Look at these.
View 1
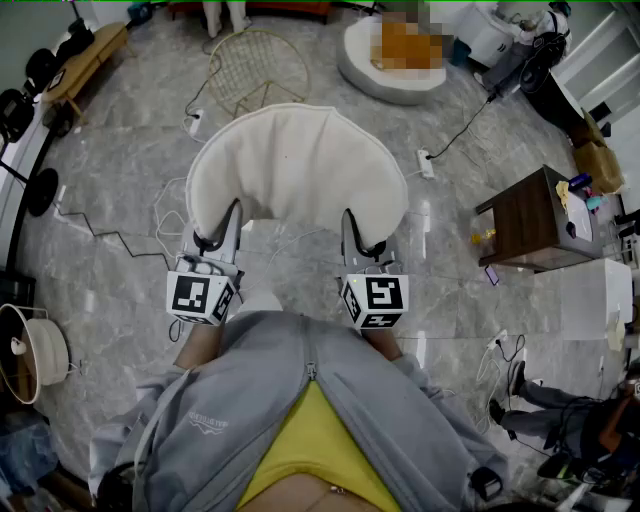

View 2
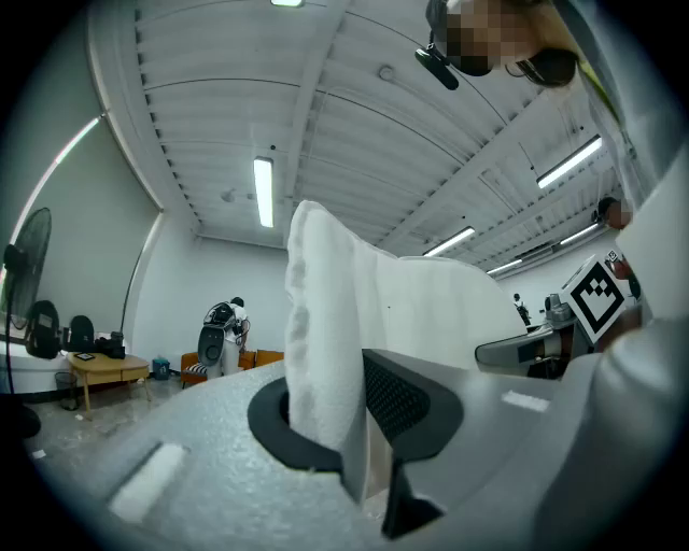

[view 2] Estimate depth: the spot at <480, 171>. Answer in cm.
145 centimetres
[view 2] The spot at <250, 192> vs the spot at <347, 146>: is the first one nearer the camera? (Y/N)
N
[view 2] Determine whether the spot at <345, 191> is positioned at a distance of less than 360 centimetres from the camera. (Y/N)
Y
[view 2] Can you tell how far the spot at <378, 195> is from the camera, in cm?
220 centimetres
